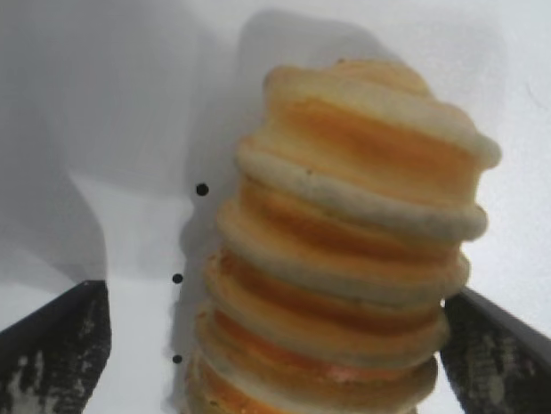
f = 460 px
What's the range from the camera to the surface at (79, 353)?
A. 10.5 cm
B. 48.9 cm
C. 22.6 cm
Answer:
A
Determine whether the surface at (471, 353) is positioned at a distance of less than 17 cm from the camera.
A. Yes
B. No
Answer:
A
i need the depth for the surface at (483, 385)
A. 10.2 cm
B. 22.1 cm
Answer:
A
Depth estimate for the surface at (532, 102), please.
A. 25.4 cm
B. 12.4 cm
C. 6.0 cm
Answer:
B
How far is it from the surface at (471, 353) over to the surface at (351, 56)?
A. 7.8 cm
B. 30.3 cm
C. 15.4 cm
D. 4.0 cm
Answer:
A
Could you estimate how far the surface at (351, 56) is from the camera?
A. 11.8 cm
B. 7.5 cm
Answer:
A
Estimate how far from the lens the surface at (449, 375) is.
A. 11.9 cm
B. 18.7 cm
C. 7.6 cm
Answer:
A
